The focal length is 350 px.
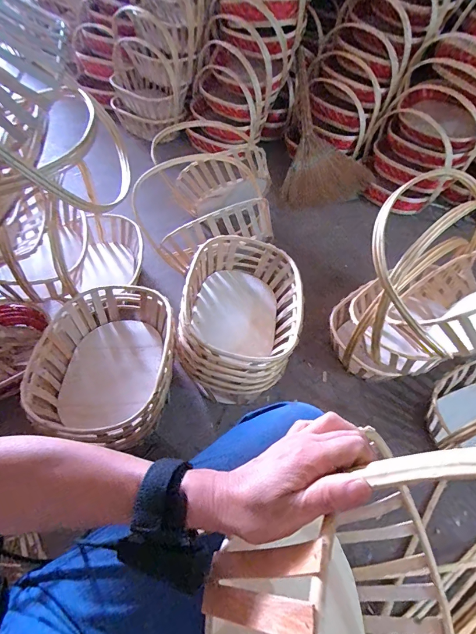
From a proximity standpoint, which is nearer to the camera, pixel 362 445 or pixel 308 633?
pixel 308 633

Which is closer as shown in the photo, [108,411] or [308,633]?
[308,633]

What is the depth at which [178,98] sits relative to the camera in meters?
1.774

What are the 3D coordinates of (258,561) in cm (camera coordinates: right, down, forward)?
(1.6, 18.4, 26.5)

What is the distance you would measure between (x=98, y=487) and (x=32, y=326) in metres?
0.894

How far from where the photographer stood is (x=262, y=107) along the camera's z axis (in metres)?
1.640

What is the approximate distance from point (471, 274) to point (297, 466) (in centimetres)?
101.7

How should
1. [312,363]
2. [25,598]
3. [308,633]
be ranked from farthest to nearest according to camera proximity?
[312,363] → [25,598] → [308,633]

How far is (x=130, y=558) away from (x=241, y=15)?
6.164ft

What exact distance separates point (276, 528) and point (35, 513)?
7.31 inches

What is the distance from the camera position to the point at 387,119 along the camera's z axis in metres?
1.607

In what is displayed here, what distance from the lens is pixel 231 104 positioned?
157.8cm

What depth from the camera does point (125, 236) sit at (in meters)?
1.305

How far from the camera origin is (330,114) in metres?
1.578

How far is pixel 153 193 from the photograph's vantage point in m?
1.288

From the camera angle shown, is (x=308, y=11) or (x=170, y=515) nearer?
(x=170, y=515)

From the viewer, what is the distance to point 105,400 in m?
0.804

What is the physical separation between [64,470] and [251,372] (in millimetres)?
555

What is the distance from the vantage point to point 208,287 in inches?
39.39

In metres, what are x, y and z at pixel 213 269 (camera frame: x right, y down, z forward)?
(-0.074, -0.141, 1.047)

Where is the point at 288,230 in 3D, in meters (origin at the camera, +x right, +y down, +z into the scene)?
(0.211, -0.360, 1.456)

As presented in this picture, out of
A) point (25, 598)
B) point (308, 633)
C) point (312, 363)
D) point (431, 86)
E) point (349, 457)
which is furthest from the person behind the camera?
point (431, 86)

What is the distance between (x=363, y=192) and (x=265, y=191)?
18.56 inches
